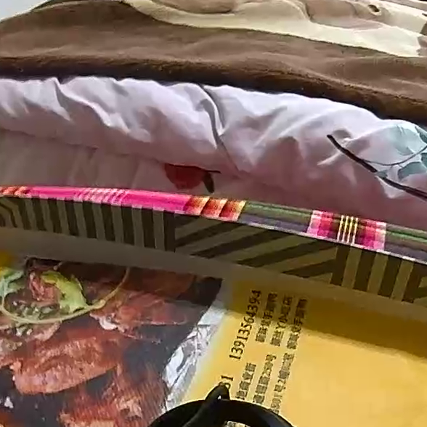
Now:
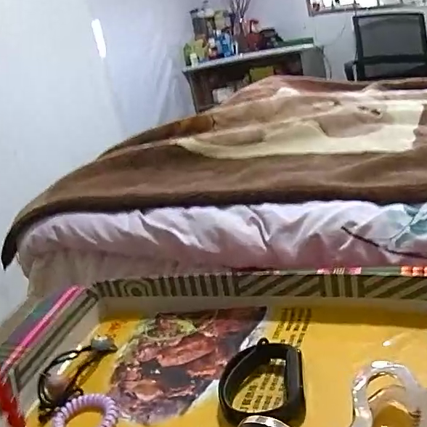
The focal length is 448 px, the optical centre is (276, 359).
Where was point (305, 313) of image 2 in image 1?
[293, 308]
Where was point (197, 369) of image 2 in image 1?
[81, 413]
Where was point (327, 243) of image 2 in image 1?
[303, 153]
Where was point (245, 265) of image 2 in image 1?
[183, 164]
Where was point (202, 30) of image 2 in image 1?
out of view
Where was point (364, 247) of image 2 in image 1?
[355, 170]
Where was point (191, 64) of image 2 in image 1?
out of view
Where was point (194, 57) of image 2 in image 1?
out of view
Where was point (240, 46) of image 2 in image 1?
out of view
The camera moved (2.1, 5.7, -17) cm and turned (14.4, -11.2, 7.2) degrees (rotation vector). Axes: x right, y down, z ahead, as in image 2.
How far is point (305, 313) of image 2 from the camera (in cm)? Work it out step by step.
Same point in image 1: (293, 308)
Lens distortion: small
With the camera's turn undone = (293, 308) rotated by (-14.4, 11.2, -7.2) degrees = (383, 414)
Parallax in y = 414 - 313 = 101 px
Pixels from centre = 414 - 359 = 55 px
Depth = (focal length * move down - pixels from centre * move ahead) / parallax = (448 * 5.7 - 55 * (-17)) / 101 = (2553.6 - (-935)) / 101 = 3488.6 / 101 = 34.5 cm
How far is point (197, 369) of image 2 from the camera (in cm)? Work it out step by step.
Same point in image 1: (81, 413)
Lens distortion: too large to triangulate
Estimated depth ≈ 32.0 cm
